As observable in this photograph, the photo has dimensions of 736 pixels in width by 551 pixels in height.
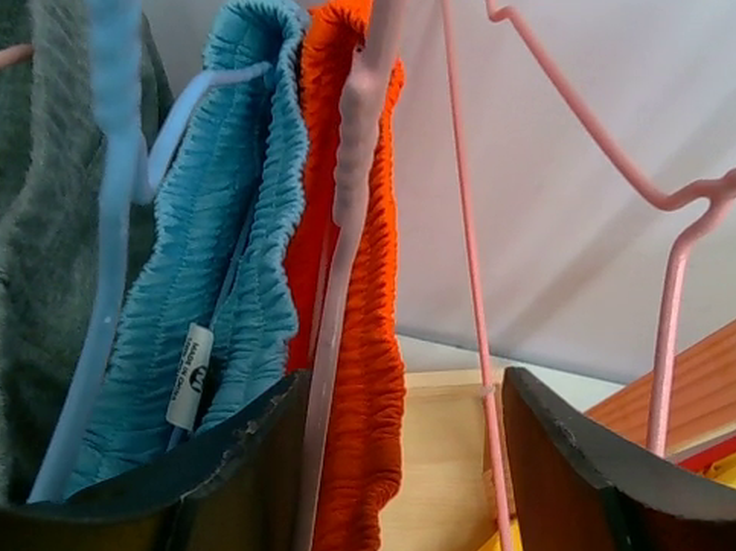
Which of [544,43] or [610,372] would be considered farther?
[610,372]

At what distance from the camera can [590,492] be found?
0.075 m

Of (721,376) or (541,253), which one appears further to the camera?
(541,253)

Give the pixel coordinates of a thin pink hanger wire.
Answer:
(471, 247)

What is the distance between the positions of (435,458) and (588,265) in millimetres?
231

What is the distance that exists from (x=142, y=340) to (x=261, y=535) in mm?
109

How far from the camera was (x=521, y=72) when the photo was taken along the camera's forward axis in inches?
13.90

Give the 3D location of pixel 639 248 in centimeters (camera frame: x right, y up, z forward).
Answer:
(22.2, 2.2, 47.3)

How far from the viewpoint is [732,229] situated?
0.436 m

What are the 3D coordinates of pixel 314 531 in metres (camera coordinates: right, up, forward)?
(-0.013, -0.061, 0.140)

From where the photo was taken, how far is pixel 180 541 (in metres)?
0.066

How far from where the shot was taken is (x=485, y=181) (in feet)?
1.430

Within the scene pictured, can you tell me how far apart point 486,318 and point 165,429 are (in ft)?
1.480

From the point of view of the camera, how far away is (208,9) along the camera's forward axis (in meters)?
0.356

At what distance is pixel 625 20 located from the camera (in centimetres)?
31.6

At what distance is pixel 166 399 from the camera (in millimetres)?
188

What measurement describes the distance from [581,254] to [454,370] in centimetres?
20.0

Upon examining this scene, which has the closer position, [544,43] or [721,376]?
[721,376]
